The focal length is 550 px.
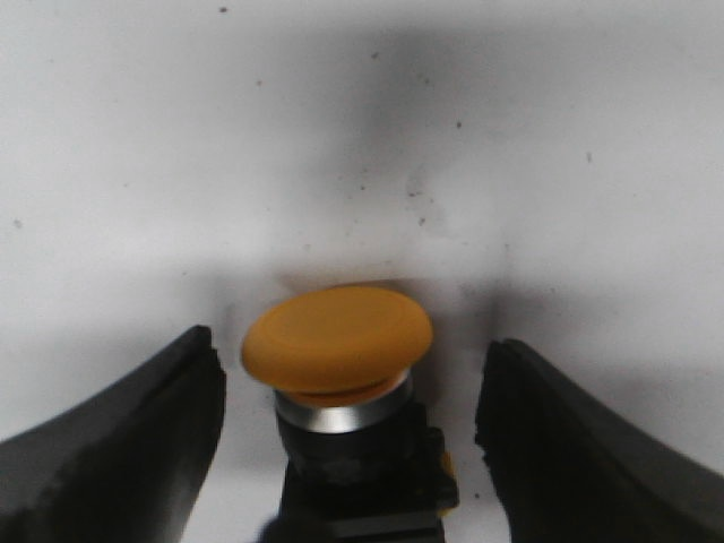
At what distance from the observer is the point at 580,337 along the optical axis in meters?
0.13

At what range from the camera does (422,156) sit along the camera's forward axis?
0.12m

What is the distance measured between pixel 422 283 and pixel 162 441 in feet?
0.21

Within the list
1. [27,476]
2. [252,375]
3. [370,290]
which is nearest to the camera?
[27,476]

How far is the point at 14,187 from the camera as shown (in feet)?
0.40

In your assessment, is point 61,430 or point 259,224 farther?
point 259,224

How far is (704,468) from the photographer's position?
0.230ft

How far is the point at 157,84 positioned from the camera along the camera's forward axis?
4.63 inches

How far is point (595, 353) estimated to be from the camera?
0.13 metres

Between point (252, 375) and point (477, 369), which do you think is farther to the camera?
point (477, 369)

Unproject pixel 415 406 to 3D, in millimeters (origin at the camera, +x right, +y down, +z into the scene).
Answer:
(11, 35, 121)

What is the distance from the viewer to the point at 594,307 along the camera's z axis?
12.9 centimetres

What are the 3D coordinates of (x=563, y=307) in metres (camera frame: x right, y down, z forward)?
(0.047, 0.014, 0.129)

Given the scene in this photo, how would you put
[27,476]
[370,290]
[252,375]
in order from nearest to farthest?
[27,476] → [252,375] → [370,290]

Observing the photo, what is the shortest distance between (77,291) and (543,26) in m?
0.12

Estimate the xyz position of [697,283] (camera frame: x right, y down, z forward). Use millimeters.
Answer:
(77, 9, 129)

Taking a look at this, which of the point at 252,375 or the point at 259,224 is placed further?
the point at 259,224

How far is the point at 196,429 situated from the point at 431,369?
0.184 ft

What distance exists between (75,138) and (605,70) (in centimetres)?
11.4

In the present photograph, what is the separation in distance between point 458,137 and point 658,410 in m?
0.08

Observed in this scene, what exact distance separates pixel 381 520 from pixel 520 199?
0.07 metres

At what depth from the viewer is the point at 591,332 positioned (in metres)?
0.13

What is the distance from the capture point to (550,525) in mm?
88
